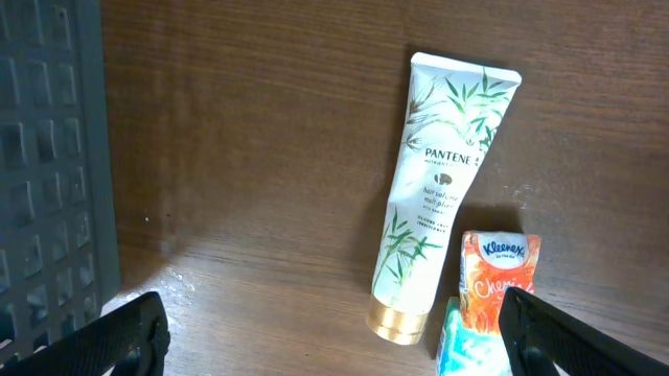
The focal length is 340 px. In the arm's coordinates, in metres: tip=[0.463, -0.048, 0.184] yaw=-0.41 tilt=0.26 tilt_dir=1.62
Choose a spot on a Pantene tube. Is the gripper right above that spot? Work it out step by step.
Pantene tube: at (461, 92)
Going straight down, the gripper lands at: (362, 179)
Error right in the image: about 0.067 m
Error up in the image: about 0.068 m
Image right, in the arm's axes = (cos(yaw), sin(yaw)) = (cos(-0.41), sin(-0.41)) = (0.917, -0.399)
Image up, in the arm's axes = (-sin(yaw), cos(yaw)) = (0.399, 0.917)
Move = error right * image right + error up * image up = 0.067 * (0.917, -0.399) + 0.068 * (0.399, 0.917) = (0.089, 0.036) m
New position = tip + move = (0.463, -0.048) + (0.089, 0.036) = (0.552, -0.012) m
Distance to move = sqrt(0.089^2 + 0.036^2) = 0.096 m
Lined up (within 0.02 m)? 0.096 >= 0.02, so no
